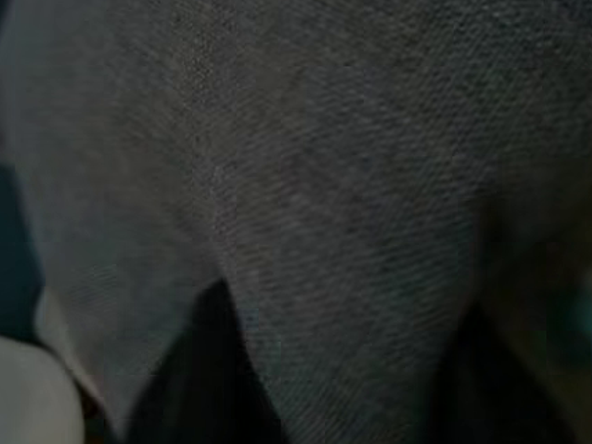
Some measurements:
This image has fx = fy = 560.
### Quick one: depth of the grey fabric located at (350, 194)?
73 millimeters

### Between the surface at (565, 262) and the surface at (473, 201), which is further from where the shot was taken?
The surface at (565, 262)

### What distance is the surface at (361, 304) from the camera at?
71 millimeters

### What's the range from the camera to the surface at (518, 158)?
72 millimeters

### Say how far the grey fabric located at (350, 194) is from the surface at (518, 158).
22 millimeters

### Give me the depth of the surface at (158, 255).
119 millimeters

